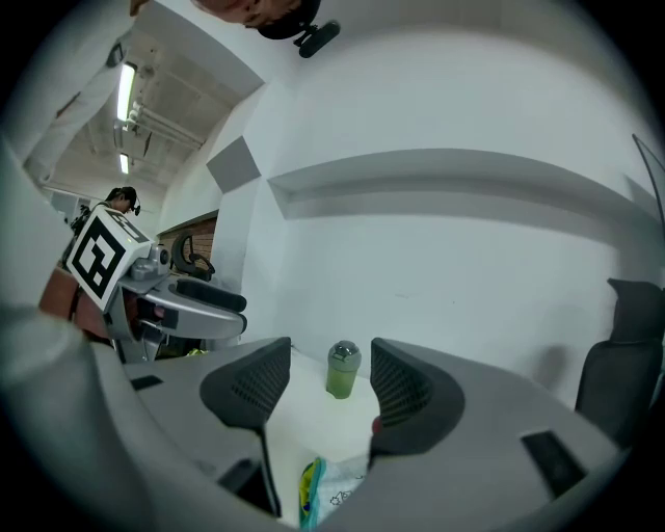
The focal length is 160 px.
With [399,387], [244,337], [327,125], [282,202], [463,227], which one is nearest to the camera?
[399,387]

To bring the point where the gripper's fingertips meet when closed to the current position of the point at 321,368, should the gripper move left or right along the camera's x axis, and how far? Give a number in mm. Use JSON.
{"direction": "left", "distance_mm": 31}

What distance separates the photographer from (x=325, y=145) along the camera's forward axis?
0.505 meters

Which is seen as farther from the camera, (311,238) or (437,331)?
(311,238)

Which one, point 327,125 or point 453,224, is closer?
point 453,224

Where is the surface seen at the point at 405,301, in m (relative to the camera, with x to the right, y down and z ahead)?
(0.246, 0.133, 0.490)

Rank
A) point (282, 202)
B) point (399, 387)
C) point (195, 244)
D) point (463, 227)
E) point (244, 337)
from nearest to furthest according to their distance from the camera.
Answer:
point (399, 387) < point (463, 227) < point (244, 337) < point (282, 202) < point (195, 244)

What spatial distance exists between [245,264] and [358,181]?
0.577 m

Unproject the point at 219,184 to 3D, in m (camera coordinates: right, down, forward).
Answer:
(-0.667, -0.461, 0.756)

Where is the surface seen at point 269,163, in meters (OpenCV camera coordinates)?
(-0.296, -0.465, 0.640)

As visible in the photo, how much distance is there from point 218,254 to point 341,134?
0.795 m

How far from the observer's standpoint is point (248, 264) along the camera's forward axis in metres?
0.620

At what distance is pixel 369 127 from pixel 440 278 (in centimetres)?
56.5

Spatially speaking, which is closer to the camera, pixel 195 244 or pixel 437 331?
pixel 437 331

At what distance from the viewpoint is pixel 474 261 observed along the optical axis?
402mm

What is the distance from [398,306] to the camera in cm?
49.8

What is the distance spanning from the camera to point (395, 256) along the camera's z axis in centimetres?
52.1

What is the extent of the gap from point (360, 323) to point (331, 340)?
0.458 feet

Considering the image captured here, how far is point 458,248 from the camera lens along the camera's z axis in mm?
429

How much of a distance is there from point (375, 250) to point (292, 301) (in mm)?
429

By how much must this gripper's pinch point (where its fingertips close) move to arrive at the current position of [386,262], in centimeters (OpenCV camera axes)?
(19.5, -5.2, 42.8)

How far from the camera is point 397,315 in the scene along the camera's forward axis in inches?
19.52

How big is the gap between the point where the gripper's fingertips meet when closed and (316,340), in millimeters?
584

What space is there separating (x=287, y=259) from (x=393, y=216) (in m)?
0.504

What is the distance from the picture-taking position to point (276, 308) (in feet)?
2.406

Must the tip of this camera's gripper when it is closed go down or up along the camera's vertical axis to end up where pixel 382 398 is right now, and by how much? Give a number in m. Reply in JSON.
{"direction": "down", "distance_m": 0.039}

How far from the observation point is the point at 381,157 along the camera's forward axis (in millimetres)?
431
